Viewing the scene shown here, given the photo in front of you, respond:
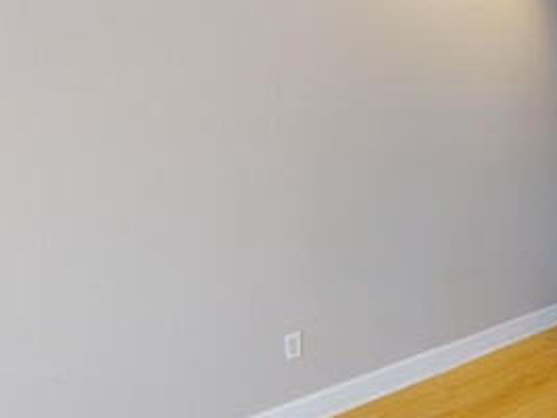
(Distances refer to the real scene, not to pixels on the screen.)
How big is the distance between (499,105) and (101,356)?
2.20m

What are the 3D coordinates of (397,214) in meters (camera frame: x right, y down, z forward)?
(0.59, 0.02, 2.44)

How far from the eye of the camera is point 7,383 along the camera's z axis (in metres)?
1.91

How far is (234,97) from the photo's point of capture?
2.05m

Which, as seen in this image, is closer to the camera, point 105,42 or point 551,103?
point 105,42

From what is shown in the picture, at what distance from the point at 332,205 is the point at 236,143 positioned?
509mm

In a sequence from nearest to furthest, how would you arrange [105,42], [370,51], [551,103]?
[105,42]
[370,51]
[551,103]

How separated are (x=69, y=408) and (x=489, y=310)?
2.00 meters

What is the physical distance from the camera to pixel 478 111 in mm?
2591

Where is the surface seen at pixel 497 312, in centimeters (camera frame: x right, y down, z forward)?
(126, 59, 279)

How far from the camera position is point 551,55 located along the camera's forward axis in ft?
9.14

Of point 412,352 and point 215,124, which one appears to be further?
point 412,352

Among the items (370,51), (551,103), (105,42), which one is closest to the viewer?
(105,42)

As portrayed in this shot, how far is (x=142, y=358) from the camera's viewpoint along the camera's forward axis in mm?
2064

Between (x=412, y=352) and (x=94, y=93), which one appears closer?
(x=94, y=93)

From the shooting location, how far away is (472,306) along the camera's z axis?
107 inches

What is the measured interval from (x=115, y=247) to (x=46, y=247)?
0.65 ft

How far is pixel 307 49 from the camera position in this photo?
2139 millimetres

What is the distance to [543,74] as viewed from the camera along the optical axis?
9.09 ft

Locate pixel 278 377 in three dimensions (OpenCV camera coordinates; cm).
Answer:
(3, 69, 229)

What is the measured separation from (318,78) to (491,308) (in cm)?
164

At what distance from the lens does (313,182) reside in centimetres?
224

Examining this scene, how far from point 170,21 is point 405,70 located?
3.53 ft
